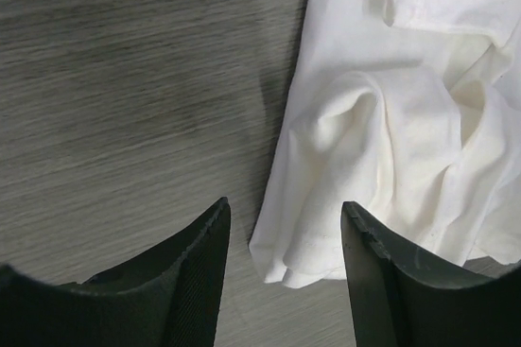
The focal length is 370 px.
Quick one: fingertip distance to the white cloth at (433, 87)?
Options: 0.054 m | 0.167 m | 0.095 m
0.095 m
